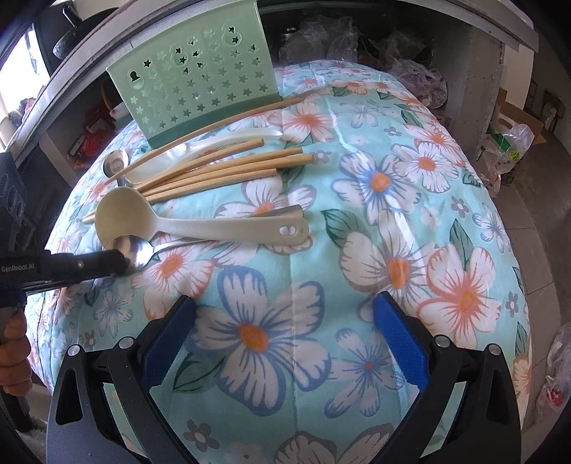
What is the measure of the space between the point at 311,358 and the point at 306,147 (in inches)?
5.95

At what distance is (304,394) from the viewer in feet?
0.253

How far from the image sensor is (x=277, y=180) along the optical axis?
0.489 ft

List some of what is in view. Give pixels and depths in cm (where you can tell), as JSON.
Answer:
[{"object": "green star-cut utensil holder", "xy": [192, 89], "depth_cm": 18.7}, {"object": "white spoon", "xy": [200, 146], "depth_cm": 18.5}, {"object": "box", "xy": [524, 114]}, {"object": "turquoise floral cloth", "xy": [392, 213], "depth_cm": 12.6}, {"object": "cream ladle spoon", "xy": [124, 213], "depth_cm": 14.2}]

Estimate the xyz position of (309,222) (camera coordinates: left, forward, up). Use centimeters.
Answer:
(-1.5, 12.6, 0.8)

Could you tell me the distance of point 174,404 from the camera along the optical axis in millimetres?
77

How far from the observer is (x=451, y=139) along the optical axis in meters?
0.170

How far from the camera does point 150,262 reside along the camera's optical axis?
0.133 m

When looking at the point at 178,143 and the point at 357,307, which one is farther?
the point at 178,143

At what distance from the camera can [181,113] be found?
20.7 centimetres

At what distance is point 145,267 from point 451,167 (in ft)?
0.843

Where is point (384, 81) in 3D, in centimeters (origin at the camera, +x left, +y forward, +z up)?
(-15.9, 25.4, 24.2)

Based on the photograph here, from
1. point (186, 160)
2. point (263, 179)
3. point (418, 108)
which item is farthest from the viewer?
point (418, 108)

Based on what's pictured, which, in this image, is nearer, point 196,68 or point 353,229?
point 353,229

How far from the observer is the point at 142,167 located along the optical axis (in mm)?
199

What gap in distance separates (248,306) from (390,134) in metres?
0.190

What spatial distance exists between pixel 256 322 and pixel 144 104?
0.261 metres

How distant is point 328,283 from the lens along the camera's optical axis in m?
0.106
